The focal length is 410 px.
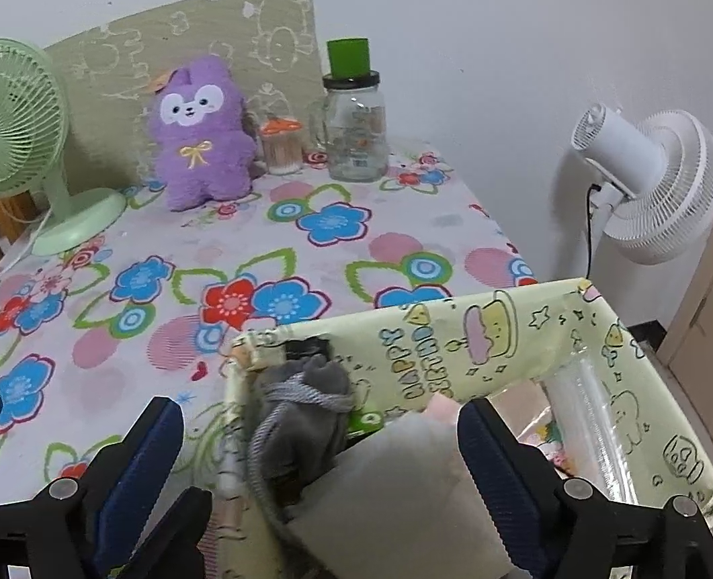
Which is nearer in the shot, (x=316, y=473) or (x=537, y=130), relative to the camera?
(x=316, y=473)

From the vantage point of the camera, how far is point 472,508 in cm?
13.4

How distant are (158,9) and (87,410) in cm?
55.2

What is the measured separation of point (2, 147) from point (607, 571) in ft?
1.90

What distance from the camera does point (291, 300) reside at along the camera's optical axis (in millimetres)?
361

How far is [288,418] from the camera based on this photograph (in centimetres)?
14.9

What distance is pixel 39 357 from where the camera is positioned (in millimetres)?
315

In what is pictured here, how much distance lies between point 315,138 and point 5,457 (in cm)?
59.0

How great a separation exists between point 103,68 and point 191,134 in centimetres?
22.8

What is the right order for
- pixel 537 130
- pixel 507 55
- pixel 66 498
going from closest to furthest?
pixel 66 498 → pixel 507 55 → pixel 537 130

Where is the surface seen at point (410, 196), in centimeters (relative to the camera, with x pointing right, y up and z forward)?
(6.8, 11.4, 49.9)

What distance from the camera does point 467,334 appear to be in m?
0.21

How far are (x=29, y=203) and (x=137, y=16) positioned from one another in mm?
398

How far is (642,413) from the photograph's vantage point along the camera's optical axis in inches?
6.17

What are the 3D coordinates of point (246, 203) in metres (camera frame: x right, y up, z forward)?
(-0.141, 0.111, 0.514)

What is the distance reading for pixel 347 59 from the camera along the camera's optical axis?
0.44 m

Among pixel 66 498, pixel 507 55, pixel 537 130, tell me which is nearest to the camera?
pixel 66 498

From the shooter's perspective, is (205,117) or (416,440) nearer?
(416,440)

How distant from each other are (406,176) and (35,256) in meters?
0.55

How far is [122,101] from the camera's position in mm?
532

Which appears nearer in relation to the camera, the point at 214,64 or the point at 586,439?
the point at 586,439

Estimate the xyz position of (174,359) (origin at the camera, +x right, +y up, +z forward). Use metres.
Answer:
(-0.148, -0.057, 0.313)

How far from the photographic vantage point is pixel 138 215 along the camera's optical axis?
1.724 feet
